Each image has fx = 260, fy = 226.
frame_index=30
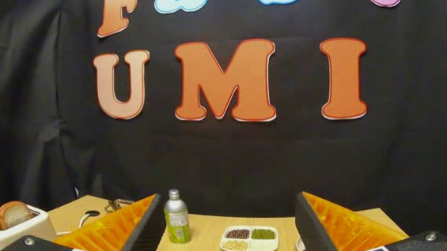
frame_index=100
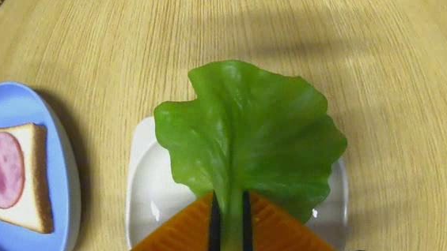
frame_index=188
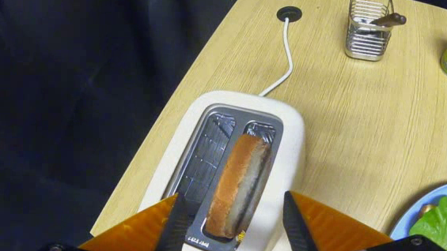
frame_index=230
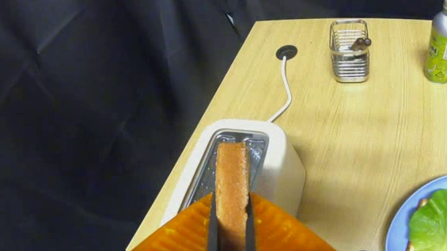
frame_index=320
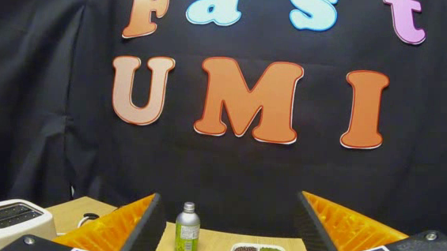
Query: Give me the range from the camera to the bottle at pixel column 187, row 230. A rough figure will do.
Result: about 629 mm
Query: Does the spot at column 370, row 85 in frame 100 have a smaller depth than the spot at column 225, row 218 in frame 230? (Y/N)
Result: N
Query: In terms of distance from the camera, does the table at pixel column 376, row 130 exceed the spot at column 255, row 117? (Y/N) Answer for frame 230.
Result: N
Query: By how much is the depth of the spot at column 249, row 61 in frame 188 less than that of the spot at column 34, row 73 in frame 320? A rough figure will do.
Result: 488 mm
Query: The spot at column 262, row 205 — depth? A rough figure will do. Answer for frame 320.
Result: about 912 mm
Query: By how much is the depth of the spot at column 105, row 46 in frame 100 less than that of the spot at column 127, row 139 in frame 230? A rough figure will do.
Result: 620 mm
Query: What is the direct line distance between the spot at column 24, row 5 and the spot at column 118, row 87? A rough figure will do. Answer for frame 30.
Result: about 826 mm
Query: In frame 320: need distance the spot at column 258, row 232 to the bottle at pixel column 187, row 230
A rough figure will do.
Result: about 390 mm
